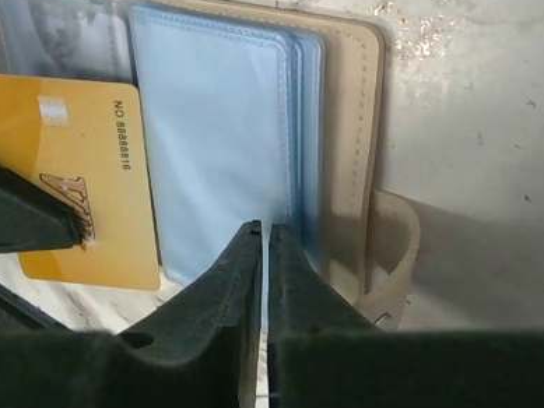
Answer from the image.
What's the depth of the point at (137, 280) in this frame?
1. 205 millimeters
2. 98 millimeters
1
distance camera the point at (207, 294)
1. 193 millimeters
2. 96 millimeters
2
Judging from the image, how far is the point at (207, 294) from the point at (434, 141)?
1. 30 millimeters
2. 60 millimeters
2
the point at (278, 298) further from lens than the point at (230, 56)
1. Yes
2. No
2
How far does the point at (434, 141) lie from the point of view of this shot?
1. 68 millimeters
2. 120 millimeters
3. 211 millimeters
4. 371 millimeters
2
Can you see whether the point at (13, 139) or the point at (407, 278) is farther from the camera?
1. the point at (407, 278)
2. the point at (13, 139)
2
